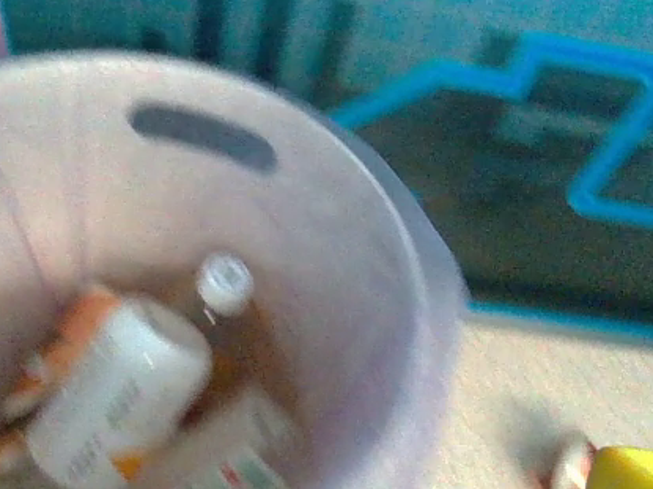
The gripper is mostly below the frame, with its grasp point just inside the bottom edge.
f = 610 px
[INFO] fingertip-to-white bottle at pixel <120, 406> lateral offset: 3.4 inches to the left
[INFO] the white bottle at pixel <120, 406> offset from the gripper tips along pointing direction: 7.4 inches
